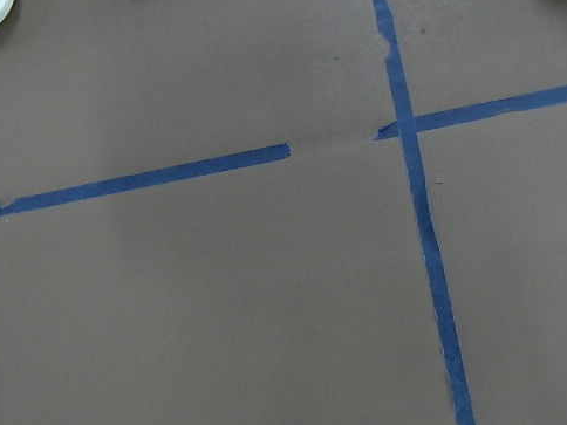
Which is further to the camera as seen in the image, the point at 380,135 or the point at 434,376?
the point at 380,135

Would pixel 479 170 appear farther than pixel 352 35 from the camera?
No

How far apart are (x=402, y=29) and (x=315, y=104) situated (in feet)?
0.233

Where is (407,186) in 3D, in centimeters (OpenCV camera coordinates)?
(7.3, -1.5, 31.8)

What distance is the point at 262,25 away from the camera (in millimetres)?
349

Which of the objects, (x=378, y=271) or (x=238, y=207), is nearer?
(x=378, y=271)

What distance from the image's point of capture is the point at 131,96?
35.9cm

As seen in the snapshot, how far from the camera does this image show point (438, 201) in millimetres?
314

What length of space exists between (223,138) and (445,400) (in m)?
0.203

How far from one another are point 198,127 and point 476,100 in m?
0.172

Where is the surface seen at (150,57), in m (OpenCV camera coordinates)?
(-0.088, -0.102, 0.360)

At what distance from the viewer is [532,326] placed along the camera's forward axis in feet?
0.971

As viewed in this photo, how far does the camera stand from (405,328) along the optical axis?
1.010ft

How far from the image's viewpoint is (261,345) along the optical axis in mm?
322

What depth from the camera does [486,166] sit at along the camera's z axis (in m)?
0.312

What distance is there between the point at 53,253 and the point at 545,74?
12.71 inches

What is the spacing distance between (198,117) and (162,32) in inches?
2.60

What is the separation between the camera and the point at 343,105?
0.332m

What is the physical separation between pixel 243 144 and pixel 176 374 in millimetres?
145

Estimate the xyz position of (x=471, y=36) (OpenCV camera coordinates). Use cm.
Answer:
(11.4, -10.7, 32.3)

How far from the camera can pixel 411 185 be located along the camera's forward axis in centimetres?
31.8
